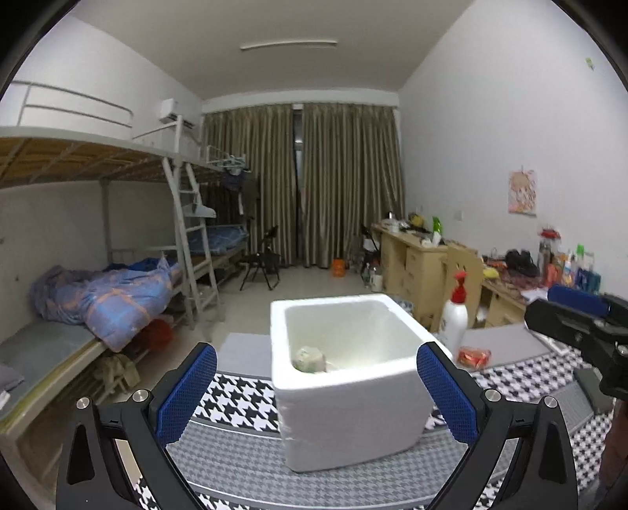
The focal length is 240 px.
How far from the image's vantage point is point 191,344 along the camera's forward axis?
5.631 feet

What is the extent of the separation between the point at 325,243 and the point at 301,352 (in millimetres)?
3510

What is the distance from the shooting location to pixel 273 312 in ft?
0.993

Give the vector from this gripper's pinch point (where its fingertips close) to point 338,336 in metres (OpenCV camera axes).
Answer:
(0.034, 0.058, 0.220)

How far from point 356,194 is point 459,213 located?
6.201 feet

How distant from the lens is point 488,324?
93.1 centimetres

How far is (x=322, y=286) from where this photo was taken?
3041mm

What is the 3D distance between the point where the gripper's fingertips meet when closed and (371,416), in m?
0.135

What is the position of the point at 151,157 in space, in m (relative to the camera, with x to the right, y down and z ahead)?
(-1.208, -0.853, 1.317)

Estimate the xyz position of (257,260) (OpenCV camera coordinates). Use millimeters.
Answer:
(-777, -174, 3159)

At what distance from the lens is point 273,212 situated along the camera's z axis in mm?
3685

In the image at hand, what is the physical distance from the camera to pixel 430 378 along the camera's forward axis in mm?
92

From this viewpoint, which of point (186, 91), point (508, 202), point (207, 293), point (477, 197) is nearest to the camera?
point (508, 202)

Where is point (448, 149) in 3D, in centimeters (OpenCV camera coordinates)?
(140.4, -132.1, 204.8)

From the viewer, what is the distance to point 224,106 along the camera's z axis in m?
3.202

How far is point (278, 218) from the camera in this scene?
3714mm

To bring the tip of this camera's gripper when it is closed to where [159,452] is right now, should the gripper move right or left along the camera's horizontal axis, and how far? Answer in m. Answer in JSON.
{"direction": "left", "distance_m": 0.042}

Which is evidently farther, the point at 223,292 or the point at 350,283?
the point at 350,283

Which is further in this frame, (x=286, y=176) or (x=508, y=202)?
(x=286, y=176)

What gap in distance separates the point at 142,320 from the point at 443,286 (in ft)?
5.803

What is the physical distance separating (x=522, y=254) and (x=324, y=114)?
344.9cm

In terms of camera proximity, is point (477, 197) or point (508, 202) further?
point (477, 197)

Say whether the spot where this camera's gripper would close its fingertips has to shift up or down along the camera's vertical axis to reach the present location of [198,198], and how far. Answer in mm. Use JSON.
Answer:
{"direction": "up", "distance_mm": 669}

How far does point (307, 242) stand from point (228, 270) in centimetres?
131.4

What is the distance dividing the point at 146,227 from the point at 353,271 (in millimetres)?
2982

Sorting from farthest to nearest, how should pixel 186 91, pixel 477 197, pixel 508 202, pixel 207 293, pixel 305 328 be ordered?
pixel 186 91
pixel 207 293
pixel 477 197
pixel 508 202
pixel 305 328

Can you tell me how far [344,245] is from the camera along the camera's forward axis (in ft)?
12.475
